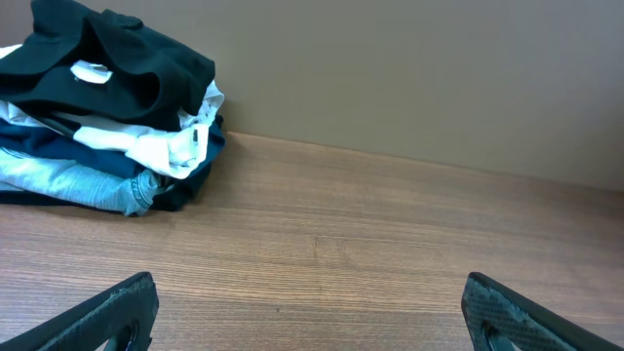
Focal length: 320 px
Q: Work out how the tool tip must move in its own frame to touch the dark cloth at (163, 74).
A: 153 mm to the left, then 24 mm up, then 265 mm forward
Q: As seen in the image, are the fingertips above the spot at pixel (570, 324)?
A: Yes
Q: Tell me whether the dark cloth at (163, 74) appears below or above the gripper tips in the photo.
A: Above
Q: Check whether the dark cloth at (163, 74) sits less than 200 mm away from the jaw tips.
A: No
